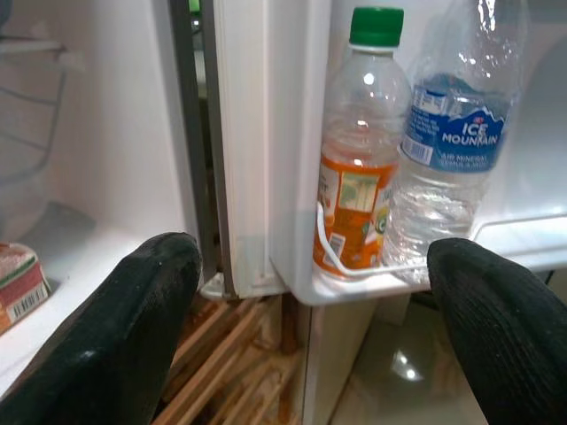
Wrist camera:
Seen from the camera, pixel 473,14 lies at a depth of 0.22m.
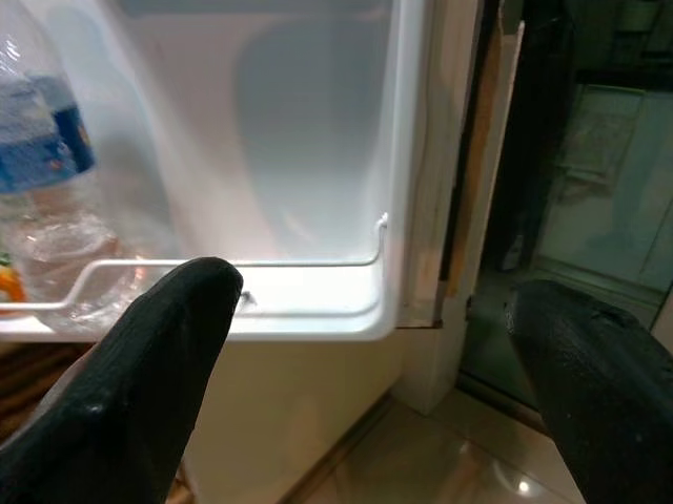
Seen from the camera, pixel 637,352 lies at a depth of 0.07m.
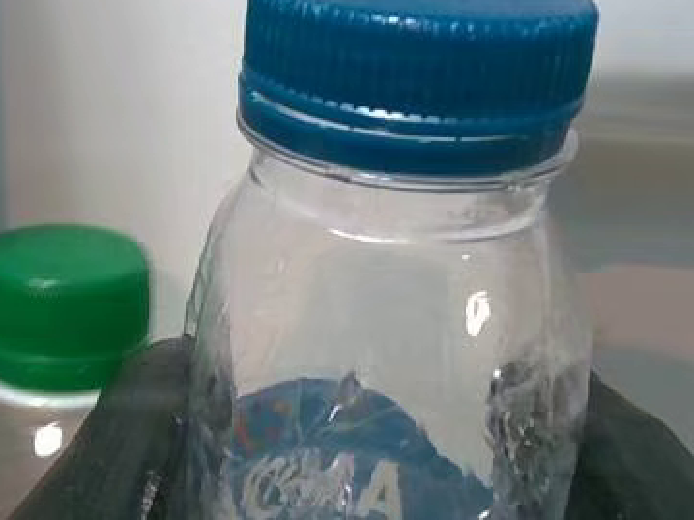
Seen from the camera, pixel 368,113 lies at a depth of 0.06m.
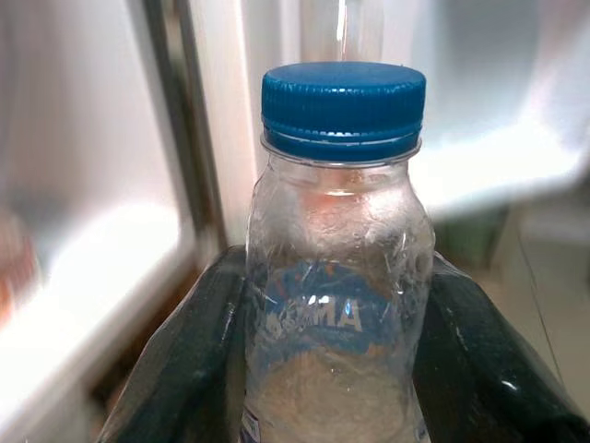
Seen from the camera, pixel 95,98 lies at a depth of 0.28m.
